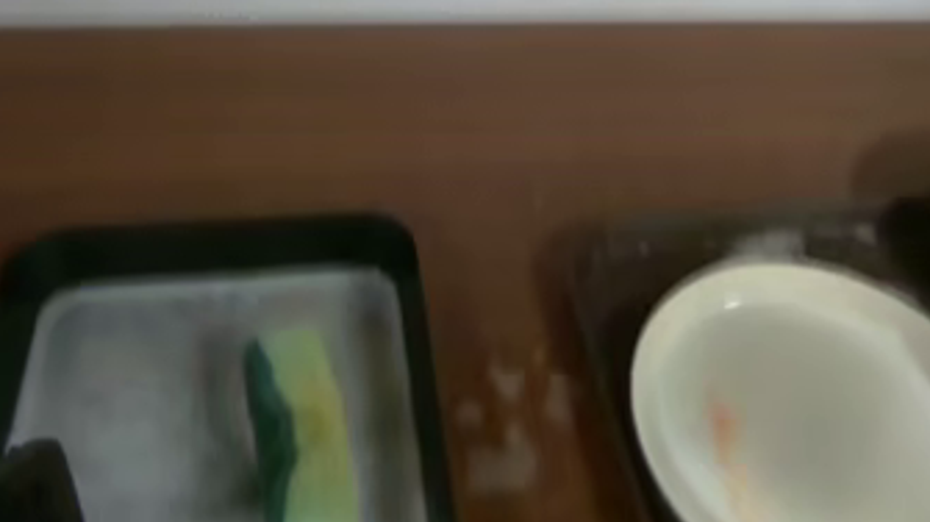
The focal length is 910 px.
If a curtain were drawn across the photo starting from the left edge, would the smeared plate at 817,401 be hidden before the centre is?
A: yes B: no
B

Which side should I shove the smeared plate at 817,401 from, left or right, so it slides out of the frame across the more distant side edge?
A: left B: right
B

